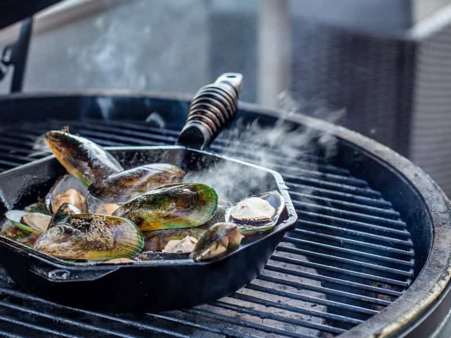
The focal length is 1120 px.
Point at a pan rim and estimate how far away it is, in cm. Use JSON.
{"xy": [136, 264], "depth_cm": 91.2}
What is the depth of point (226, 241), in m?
0.91
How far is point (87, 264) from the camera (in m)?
0.91
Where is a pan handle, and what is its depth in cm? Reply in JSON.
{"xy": [211, 111], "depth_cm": 109.7}
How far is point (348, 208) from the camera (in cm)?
119.5
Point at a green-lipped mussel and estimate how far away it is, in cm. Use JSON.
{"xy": [92, 237], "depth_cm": 95.0}
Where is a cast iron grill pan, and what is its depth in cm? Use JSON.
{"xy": [141, 274], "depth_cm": 92.3}
